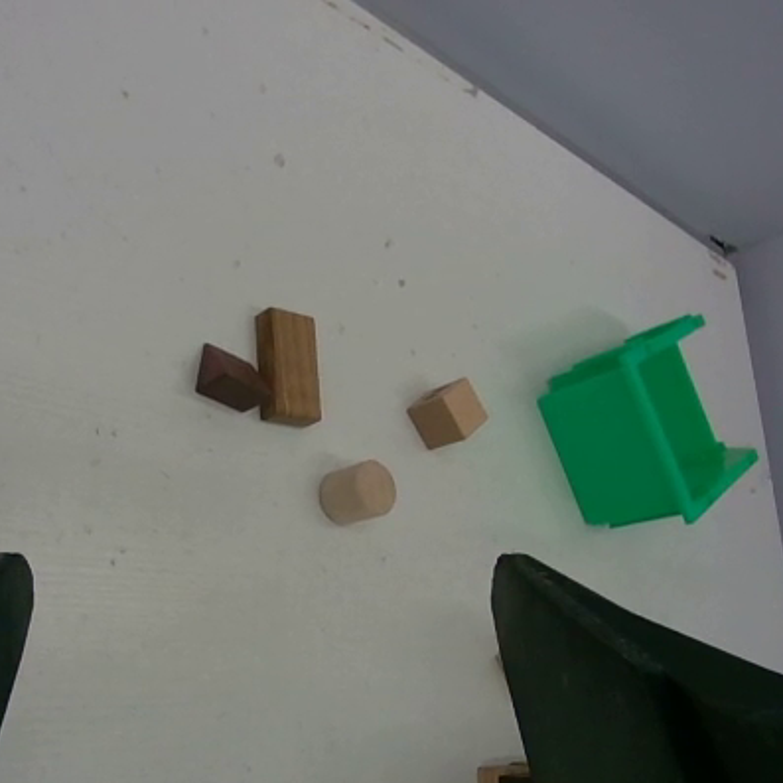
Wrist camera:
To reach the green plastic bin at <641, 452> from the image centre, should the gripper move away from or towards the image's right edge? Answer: Towards.
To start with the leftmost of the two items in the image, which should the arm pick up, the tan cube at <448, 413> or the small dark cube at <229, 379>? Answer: The small dark cube.
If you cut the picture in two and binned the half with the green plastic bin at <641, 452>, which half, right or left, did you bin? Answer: Right.
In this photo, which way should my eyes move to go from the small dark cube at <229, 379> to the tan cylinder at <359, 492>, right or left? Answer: Right.
